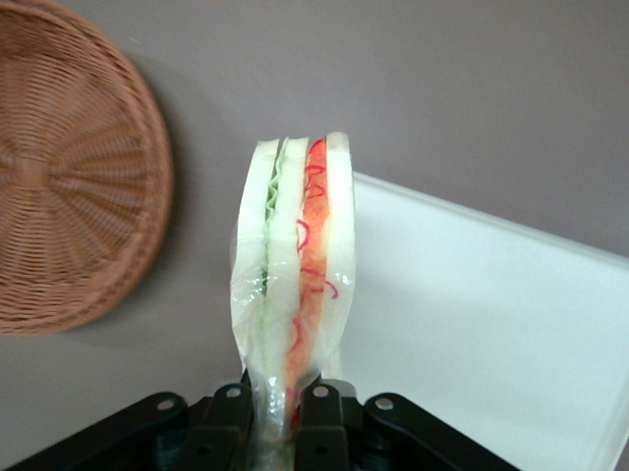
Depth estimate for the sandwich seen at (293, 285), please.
Looks like 14.0 centimeters.

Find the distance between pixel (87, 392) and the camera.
Depth: 40.6 centimeters.

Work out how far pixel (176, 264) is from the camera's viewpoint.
Approximately 38.5 centimeters.

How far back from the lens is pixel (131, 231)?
Looks like 36.5 centimeters.

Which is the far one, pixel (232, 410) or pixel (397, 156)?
The farther one is pixel (397, 156).

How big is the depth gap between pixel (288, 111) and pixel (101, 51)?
Just about 6.1 centimeters.

